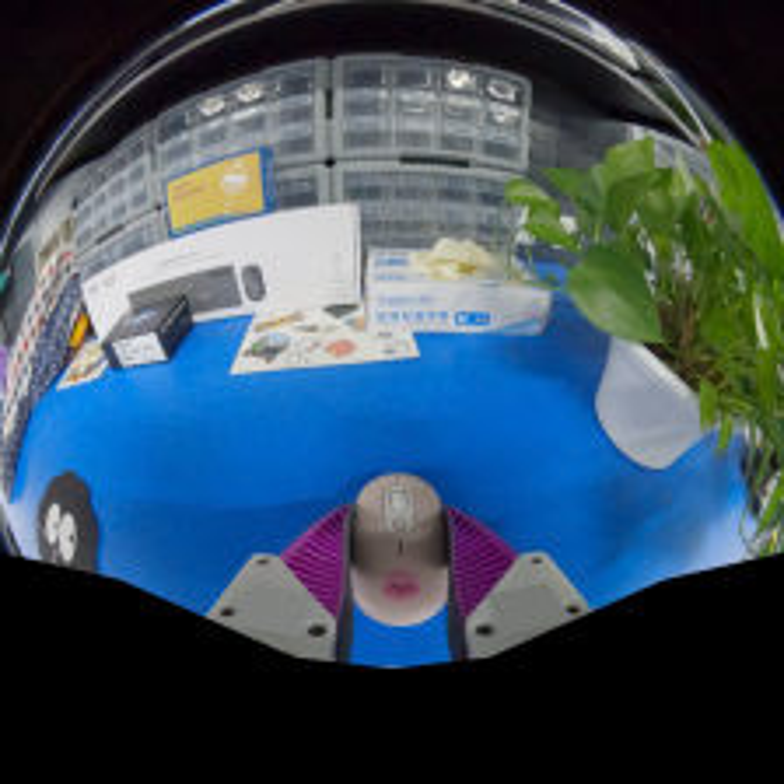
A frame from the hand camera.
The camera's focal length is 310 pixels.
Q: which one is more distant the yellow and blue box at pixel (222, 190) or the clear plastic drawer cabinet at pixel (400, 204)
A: the clear plastic drawer cabinet
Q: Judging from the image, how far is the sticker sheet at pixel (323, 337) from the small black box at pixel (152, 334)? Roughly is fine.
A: 0.23 metres
